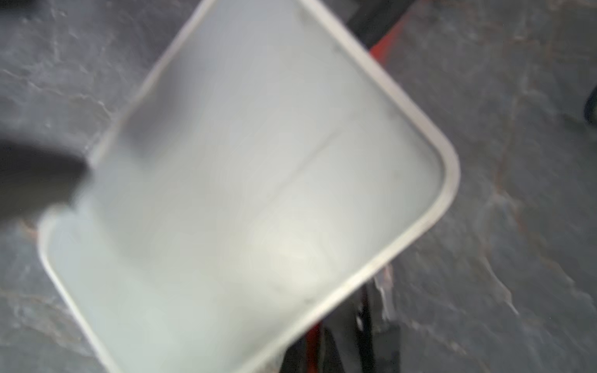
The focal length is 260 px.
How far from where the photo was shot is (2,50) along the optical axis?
0.11m

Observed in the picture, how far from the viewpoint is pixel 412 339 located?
0.09 m

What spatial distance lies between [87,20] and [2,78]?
0.04 metres

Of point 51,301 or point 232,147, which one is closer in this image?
point 232,147

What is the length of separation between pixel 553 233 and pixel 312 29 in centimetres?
10.3

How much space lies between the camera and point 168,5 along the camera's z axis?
98 mm

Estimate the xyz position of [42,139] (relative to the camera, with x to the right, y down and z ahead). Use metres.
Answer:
(-0.099, -0.017, 0.106)

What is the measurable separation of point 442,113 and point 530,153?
3.3 centimetres

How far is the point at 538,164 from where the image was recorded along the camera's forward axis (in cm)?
8.7

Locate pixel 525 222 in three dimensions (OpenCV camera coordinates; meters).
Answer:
(0.079, 0.012, 0.088)

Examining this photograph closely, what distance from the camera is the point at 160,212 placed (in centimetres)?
9.5

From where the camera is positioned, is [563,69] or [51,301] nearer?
[563,69]

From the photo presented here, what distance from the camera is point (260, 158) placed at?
8.1 centimetres

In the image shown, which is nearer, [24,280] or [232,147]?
[232,147]

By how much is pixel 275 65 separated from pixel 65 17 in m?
0.09

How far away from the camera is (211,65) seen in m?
0.09

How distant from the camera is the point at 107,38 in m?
0.10

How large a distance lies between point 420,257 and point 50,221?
14.0 cm

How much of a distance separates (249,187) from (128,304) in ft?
0.23

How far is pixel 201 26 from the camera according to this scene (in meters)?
0.09

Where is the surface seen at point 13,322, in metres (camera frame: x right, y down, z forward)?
(-0.115, 0.052, 0.109)
